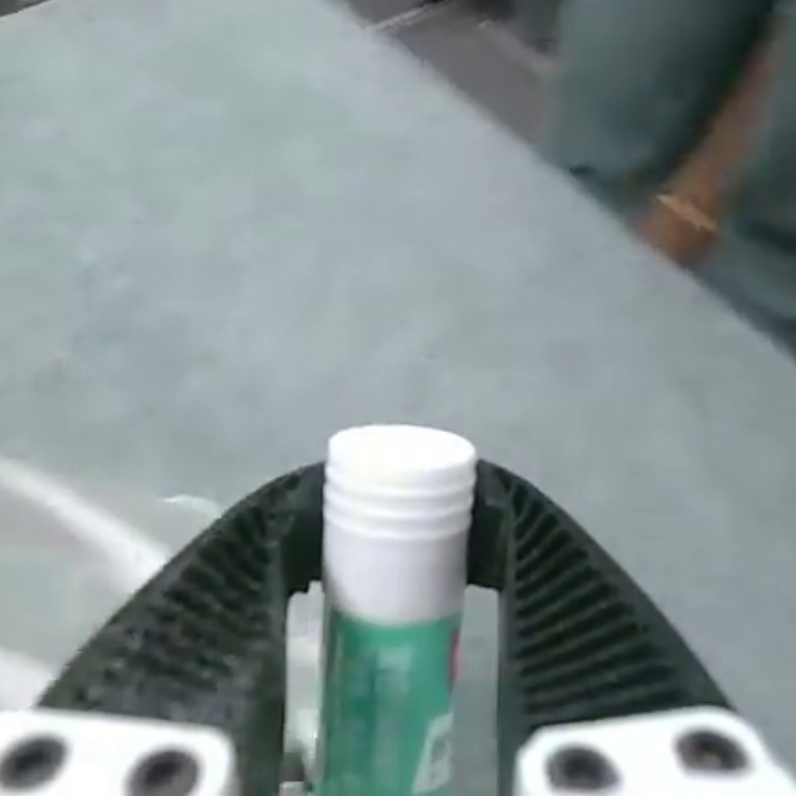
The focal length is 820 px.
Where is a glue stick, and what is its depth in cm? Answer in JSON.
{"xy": [399, 483], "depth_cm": 11.6}
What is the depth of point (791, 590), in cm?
39.4
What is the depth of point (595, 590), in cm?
10.0
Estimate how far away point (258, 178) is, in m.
0.50
